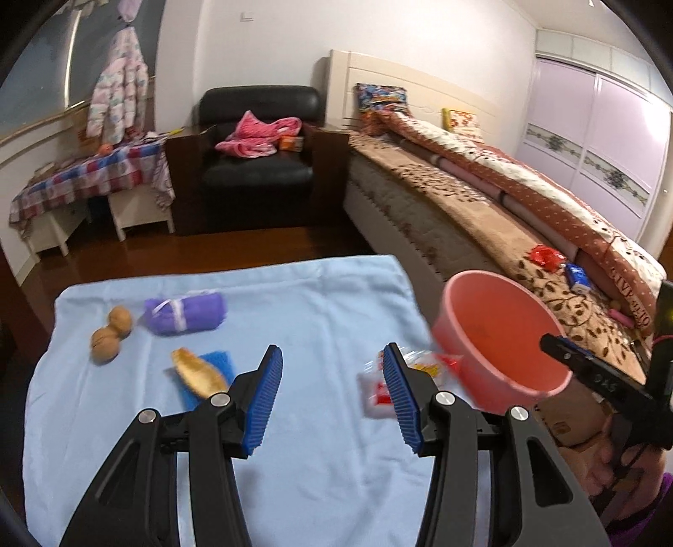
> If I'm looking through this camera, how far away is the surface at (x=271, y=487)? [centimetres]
15.6 centimetres
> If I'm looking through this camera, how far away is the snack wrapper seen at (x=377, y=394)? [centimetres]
21.8 centimetres
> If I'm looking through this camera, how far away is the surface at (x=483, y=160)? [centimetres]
76.6 centimetres
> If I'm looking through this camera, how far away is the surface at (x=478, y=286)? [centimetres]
36.8 centimetres
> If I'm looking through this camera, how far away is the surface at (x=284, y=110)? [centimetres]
136.0 centimetres
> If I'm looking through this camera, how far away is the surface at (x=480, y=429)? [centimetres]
6.4 centimetres
